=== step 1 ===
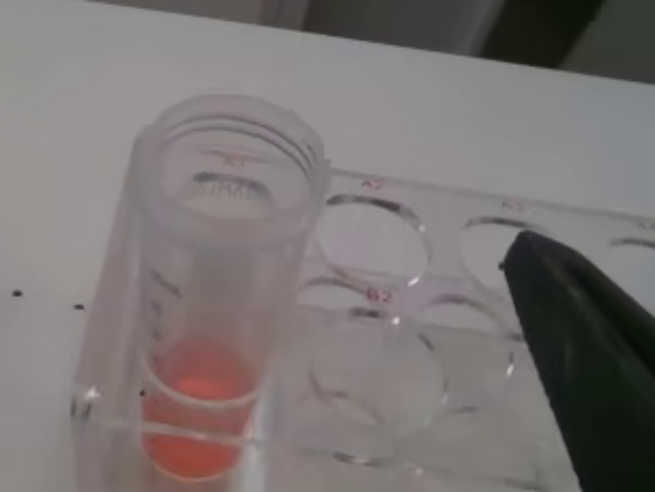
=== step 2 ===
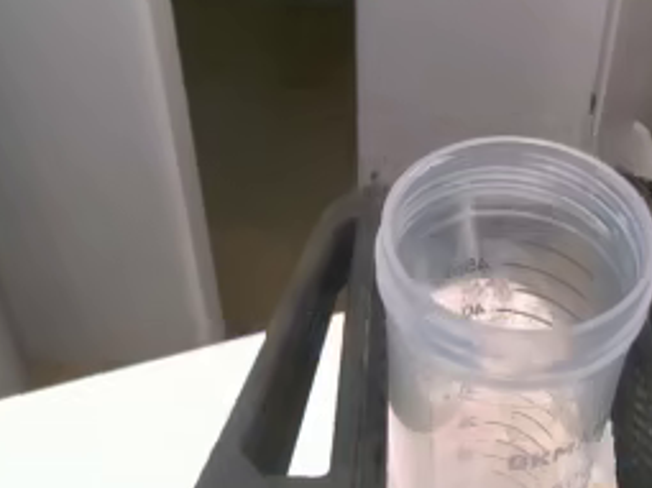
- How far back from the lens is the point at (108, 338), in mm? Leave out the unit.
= 1134
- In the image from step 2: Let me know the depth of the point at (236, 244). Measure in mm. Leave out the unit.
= 1532
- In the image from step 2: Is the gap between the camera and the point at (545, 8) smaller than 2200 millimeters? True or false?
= true
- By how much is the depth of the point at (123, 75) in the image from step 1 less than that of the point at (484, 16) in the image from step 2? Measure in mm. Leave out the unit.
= 958
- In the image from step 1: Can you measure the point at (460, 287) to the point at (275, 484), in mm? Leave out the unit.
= 75
